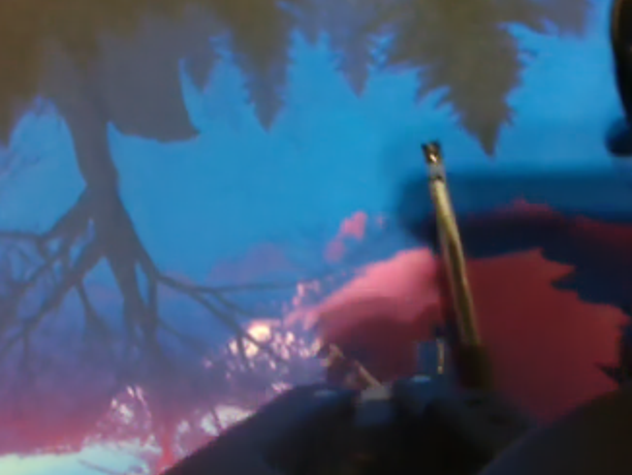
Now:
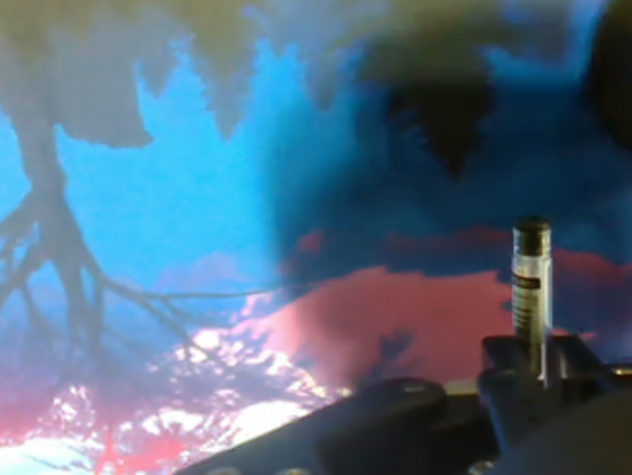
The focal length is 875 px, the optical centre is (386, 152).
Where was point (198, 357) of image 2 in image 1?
[252, 350]
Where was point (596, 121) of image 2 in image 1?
[621, 90]
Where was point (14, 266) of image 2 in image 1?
[70, 265]
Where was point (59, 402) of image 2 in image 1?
[116, 404]
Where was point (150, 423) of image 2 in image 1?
[207, 422]
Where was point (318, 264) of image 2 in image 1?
[362, 249]
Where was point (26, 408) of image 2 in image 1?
[84, 412]
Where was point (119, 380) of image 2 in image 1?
[175, 379]
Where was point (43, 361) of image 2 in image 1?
[99, 361]
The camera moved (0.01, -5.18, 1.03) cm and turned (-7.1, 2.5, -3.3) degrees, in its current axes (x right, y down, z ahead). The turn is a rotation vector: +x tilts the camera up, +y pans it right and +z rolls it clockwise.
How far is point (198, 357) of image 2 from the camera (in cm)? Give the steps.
In image 1: (252, 350)
Lens distortion: small
Without the rotation = (252, 350) rotated by (7.1, -2.5, 3.3) degrees = (208, 231)
Disparity in y = 231 - 357 = -126 px
Pixels from centre = 231 - 152 = 79 px
Depth = (focal length · move down - pixels from centre · move ahead) / disparity = (875 · (-5.18) - 79 · 1.03) / (-126) = (-4532.5 - 81.37) / (-126) = -4613.87 / (-126) = 36.6 cm
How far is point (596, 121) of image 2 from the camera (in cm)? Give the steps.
In image 1: (621, 90)
Lens distortion: small
Without the rotation = (621, 90) rotated by (7.1, -2.5, 3.3) degrees = (590, -6)
Disparity in y = -6 - 121 = -127 px
Pixels from centre = -6 - 152 = -158 px
Depth = (focal length · move down - pixels from centre · move ahead) / disparity = (875 · (-5.18) - (-158) · 1.03) / (-127) = (-4532.5 - (-162.74)) / (-127) = -4369.76 / (-127) = 34.4 cm
